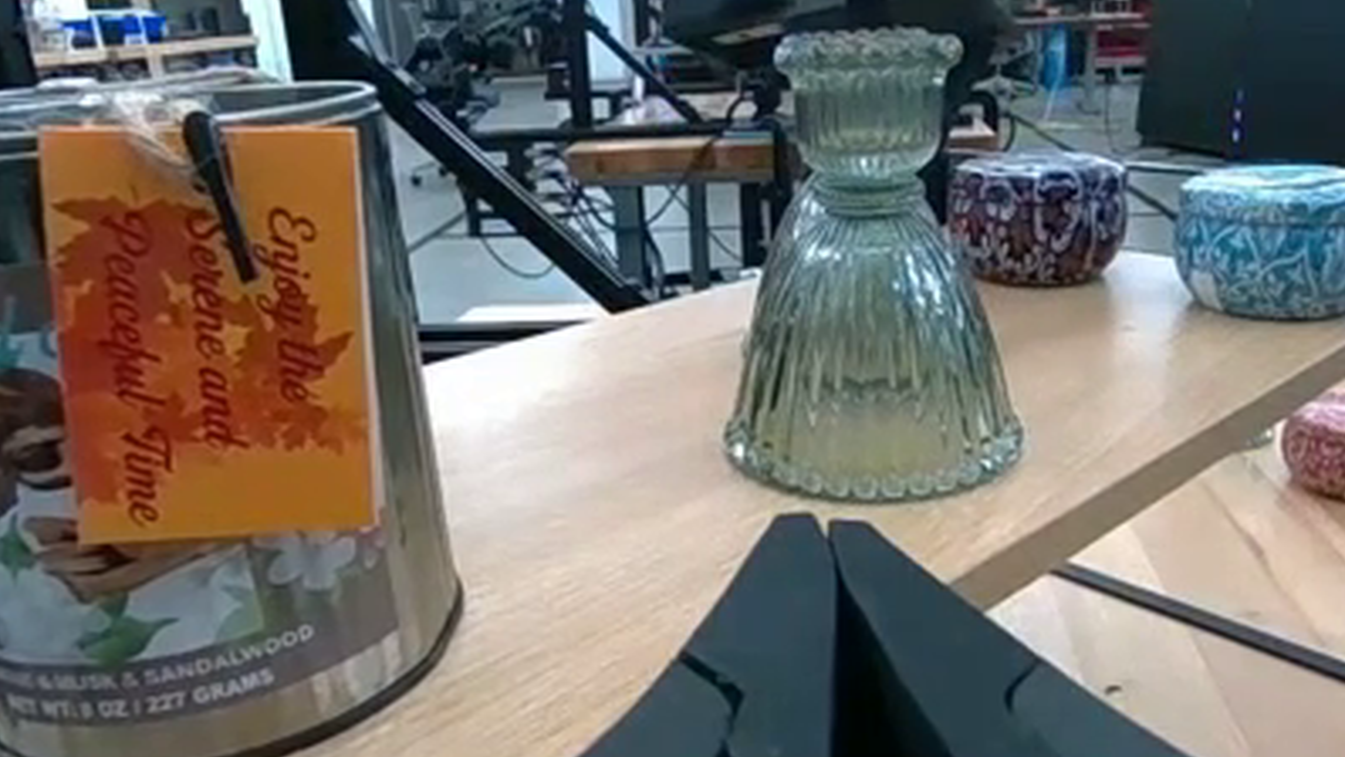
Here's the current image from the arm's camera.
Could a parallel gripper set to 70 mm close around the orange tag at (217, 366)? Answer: Yes
